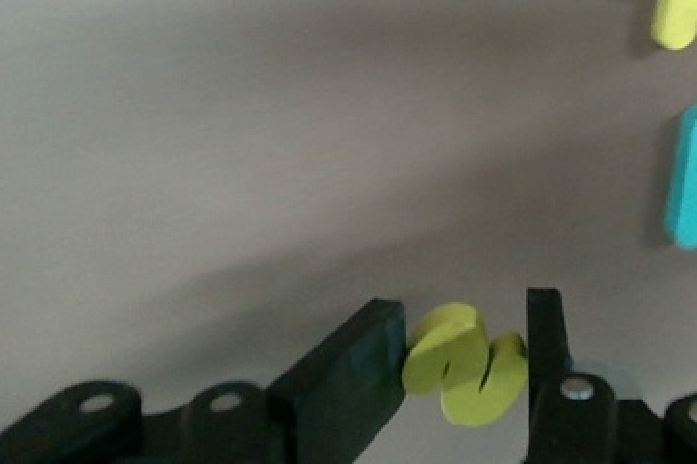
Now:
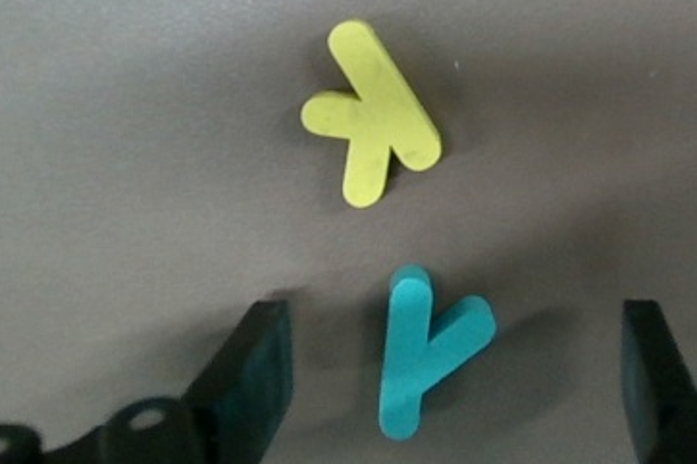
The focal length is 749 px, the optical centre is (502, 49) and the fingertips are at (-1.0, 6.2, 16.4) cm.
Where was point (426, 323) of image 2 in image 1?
out of view
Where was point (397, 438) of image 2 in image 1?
[687, 247]
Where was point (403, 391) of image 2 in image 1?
out of view
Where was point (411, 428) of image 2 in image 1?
out of view
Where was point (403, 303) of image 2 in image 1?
out of view
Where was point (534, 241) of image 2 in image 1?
out of view
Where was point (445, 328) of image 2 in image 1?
out of view
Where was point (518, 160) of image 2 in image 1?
out of view
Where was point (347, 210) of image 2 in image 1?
[657, 52]
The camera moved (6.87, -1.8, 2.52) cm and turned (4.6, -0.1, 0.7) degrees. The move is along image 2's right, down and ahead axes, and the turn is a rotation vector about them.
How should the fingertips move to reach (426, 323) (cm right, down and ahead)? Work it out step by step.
In image 1: out of view, so can't triangulate
Depth by eye: about 15.1 cm
Right of the camera = (x - centre x) * depth / focal length = (426 - 502) * 15.1 / 749 = -1.5 cm
Down from the camera = (y - centre y) * depth / focal length = (323 - 49) * 15.1 / 749 = 5.5 cm
From the fingertips = (right, down, depth) - fingertips = (-1.5, 5.5, 15.1) - (-1.0, 6.2, 16.4) = (-0.5, -0.7, -1.3) cm
Between the fingers? yes
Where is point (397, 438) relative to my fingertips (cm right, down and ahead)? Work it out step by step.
In image 1: (687, 247)
Lens distortion: small
Corrected for the turn = (687, 247) rotated by (-4.6, 0.1, -0.7) degrees = (696, 311)
Disparity in x = 696 - 397 = 299 px
Pixels from centre = 696 - 502 = 194 px
Depth = (focal length * move right - pixels from centre * move ahead) / disparity = (749 * 6.87 - 194 * 2.52) / 299 = (5145.63 - 488.88) / 299 = 4656.75 / 299 = 15.6 cm
Right of the camera = (x - centre x) * depth / focal length = (397 - 502) * 15.6 / 749 = -2.2 cm
Down from the camera = (y - centre y) * depth / focal length = (438 - 49) * 15.6 / 749 = 8.1 cm
From the fingertips = (right, down, depth) - fingertips = (-2.2, 8.1, 15.6) - (-1.0, 6.2, 16.4) = (-1.2, 1.9, -0.8) cm
Between the fingers? no
